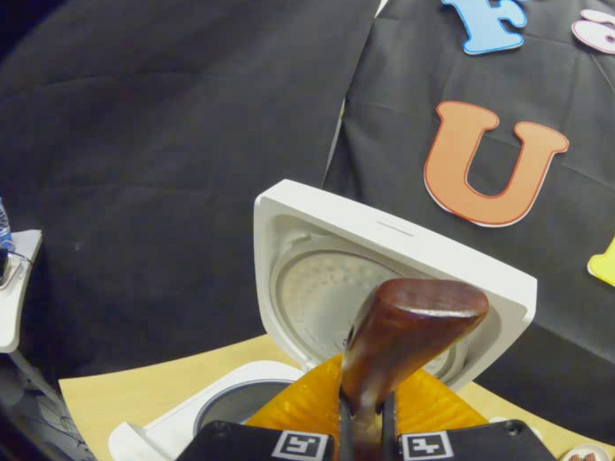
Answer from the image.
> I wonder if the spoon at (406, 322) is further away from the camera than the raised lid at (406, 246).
No
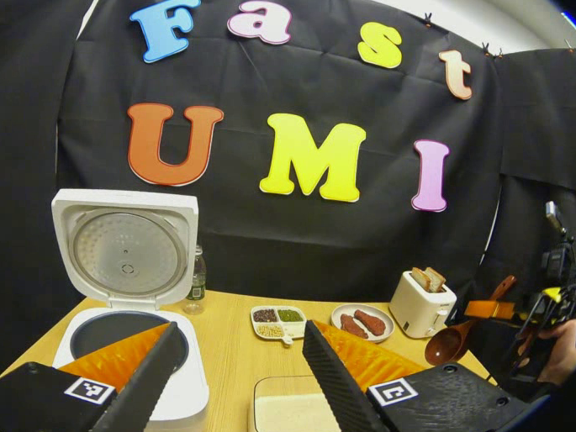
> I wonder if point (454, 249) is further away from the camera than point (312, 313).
Yes
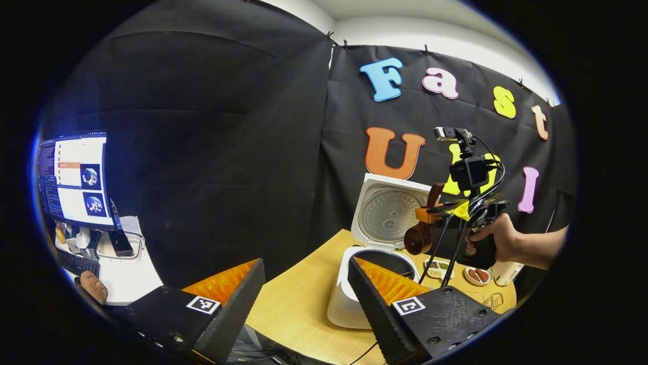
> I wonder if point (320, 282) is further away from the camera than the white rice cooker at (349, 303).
Yes
